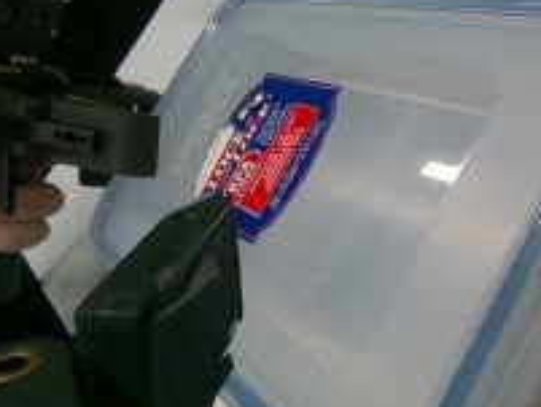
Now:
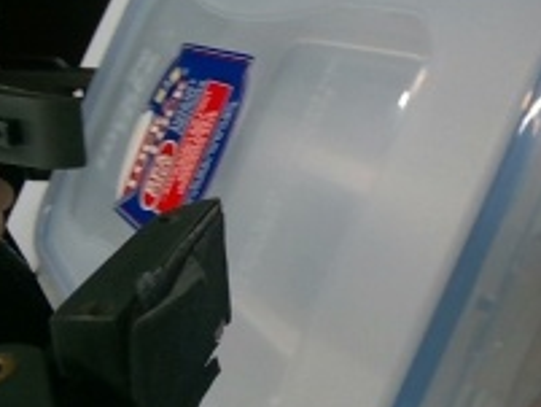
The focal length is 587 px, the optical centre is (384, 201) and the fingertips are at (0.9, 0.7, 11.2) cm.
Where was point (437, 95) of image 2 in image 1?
[506, 126]
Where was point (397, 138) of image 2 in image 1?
[466, 162]
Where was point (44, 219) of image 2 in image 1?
[100, 218]
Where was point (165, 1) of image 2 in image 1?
[242, 38]
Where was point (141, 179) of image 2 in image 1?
[223, 180]
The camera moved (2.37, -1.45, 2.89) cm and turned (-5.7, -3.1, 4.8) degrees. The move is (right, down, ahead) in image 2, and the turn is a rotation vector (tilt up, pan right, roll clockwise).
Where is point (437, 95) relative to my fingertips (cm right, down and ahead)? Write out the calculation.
Match in image 1: (506, 126)
Lens distortion: small
With the camera's turn undone = (506, 126) rotated by (5.7, 3.1, -4.8) degrees = (533, 53)
Shift in x = 533 - 437 = 96 px
Pixels from centre = 533 - 384 = 149 px
Depth = (focal length * move right - pixels from centre * move ahead) / shift = (587 * 2.37 - 149 * 2.89) / 96 = (1391.19 - 430.61) / 96 = 960.58 / 96 = 10.0 cm
Right of the camera = (x - centre x) * depth / focal length = (437 - 384) * 10.0 / 587 = 0.9 cm
Down from the camera = (y - centre y) * depth / focal length = (95 - 201) * 10.0 / 587 = -1.8 cm
From the fingertips = (right, down, depth) - fingertips = (0.9, -1.8, 10.0) - (0.9, 0.7, 11.2) = (0.0, -2.5, -1.2) cm
If I closed now, would that point be between the fingertips? no
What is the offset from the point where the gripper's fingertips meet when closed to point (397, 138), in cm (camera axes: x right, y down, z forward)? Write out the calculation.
Match in image 1: (466, 162)
Lens distortion: small
With the camera's turn undone = (466, 162) rotated by (5.7, 3.1, -4.8) degrees = (494, 94)
Shift in x = 494 - 397 = 97 px
Pixels from centre = 494 - 384 = 110 px
Depth = (focal length * move right - pixels from centre * move ahead) / shift = (587 * 2.37 - 110 * 2.89) / 97 = (1391.19 - 317.9) / 97 = 1073.29 / 97 = 11.1 cm
Right of the camera = (x - centre x) * depth / focal length = (397 - 384) * 11.1 / 587 = 0.2 cm
Down from the camera = (y - centre y) * depth / focal length = (138 - 201) * 11.1 / 587 = -1.2 cm
From the fingertips = (right, down, depth) - fingertips = (0.2, -1.2, 11.1) - (0.9, 0.7, 11.2) = (-0.7, -1.9, -0.1) cm
If I closed now, would that point be between the fingertips? no
